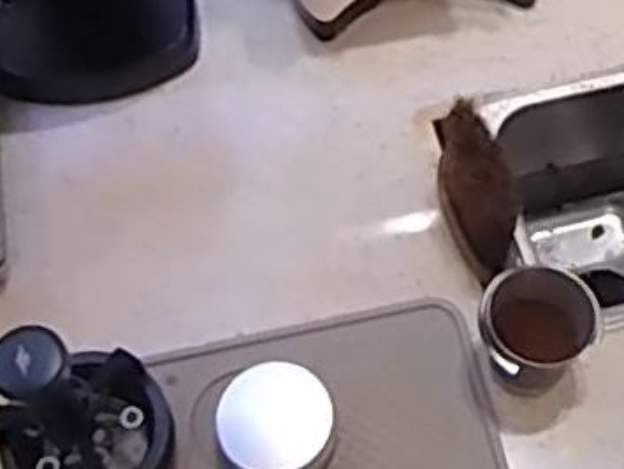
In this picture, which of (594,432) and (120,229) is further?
(120,229)

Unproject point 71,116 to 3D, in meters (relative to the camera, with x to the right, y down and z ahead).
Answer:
(-0.155, -0.076, 0.698)

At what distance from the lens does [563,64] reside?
706mm

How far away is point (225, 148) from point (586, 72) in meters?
0.244

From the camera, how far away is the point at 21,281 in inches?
25.71

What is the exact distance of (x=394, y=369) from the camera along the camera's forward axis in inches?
23.95

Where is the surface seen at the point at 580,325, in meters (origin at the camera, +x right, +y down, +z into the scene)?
(0.142, 0.048, 0.556)

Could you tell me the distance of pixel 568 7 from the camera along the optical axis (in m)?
0.729

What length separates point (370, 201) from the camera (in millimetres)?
672

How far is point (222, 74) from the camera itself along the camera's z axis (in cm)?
71.4

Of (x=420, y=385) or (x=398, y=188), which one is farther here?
(x=398, y=188)

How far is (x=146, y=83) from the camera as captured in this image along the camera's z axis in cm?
70.2

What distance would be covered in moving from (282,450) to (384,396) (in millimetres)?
71

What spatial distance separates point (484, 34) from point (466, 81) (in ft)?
0.133

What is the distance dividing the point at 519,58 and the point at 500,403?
242 mm

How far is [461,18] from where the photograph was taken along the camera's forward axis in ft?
2.374

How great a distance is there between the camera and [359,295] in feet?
2.108

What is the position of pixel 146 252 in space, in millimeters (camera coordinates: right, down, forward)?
(-102, 11, 669)

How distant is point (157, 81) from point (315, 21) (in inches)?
4.39

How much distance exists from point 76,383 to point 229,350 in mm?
114

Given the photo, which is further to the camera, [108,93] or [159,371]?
[108,93]
